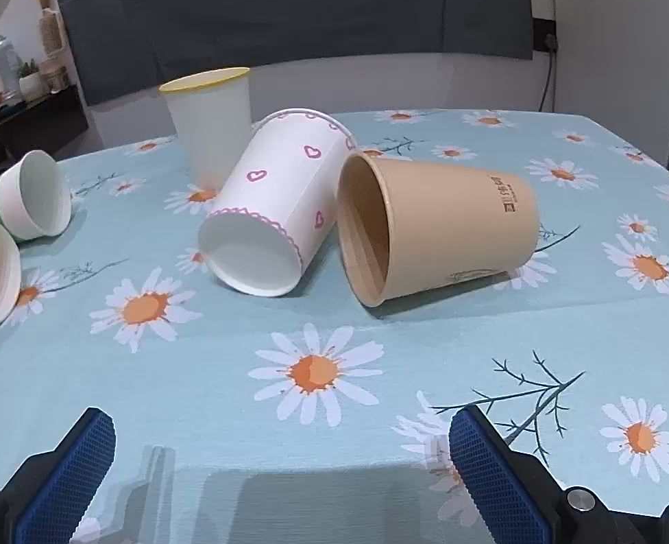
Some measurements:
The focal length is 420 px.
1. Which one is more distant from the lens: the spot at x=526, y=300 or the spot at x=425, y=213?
spot at x=526, y=300
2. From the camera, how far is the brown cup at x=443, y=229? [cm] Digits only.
16.6
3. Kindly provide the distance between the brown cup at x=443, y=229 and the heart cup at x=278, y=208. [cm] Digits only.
7.1
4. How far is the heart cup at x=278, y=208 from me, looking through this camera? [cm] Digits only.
18.3
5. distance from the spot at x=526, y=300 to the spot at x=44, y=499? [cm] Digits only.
20.9
